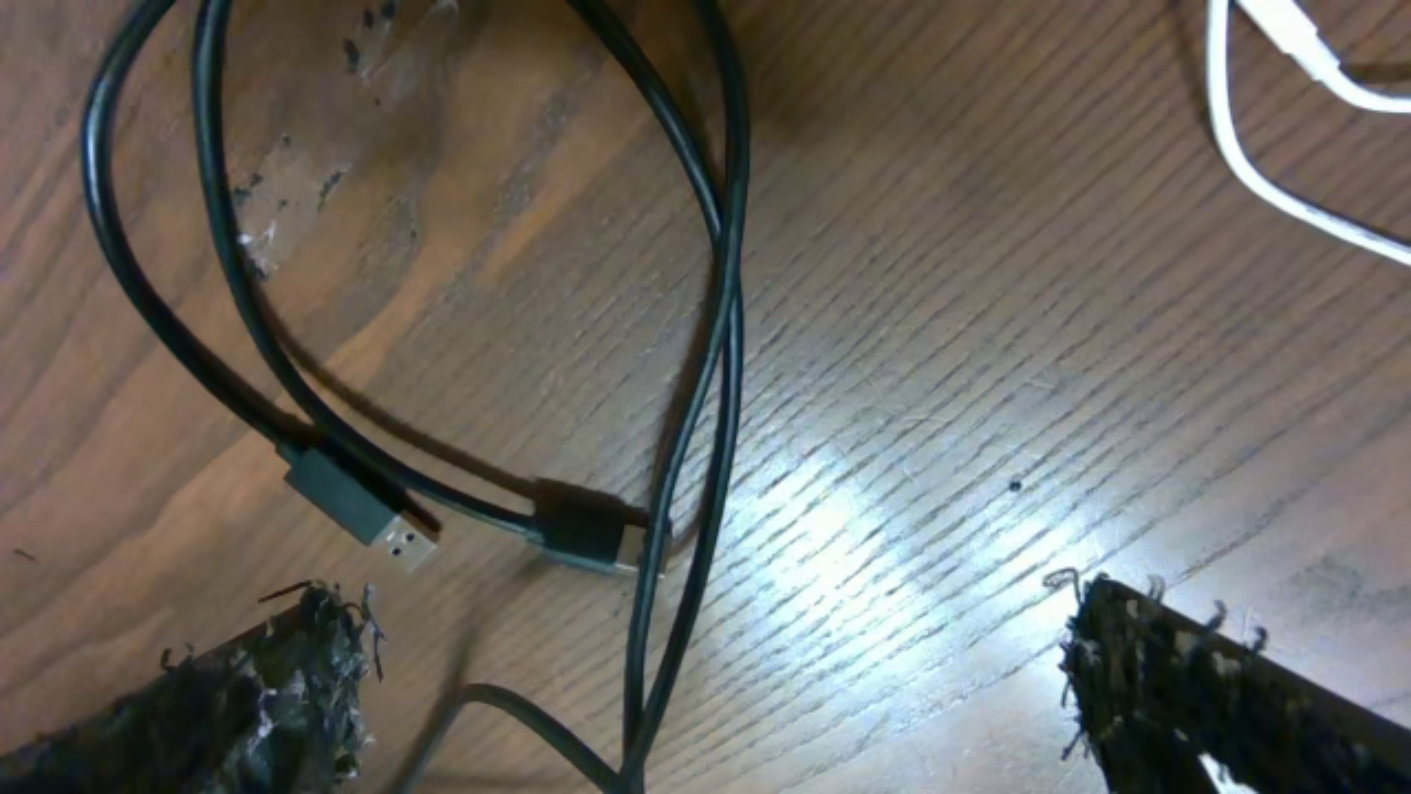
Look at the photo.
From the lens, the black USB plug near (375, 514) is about 17.7 cm away.
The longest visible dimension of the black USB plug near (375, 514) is 4.3 cm.
